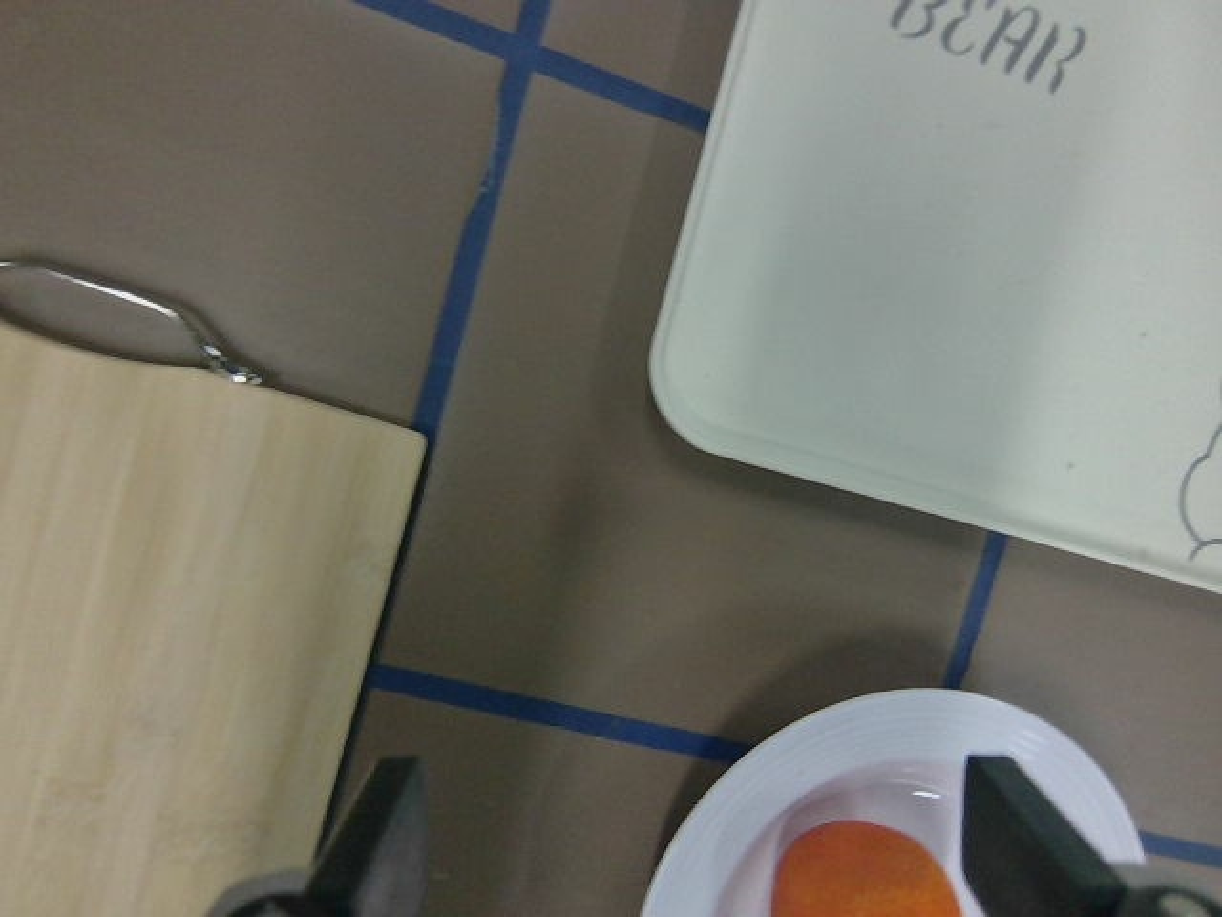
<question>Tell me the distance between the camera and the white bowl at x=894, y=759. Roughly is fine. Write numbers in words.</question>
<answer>Thirty-eight centimetres</answer>
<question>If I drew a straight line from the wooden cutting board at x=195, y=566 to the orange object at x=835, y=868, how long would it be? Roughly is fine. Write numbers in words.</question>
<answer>Twenty-eight centimetres</answer>
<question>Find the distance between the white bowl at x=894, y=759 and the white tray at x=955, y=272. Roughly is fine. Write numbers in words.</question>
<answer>Twenty-one centimetres</answer>
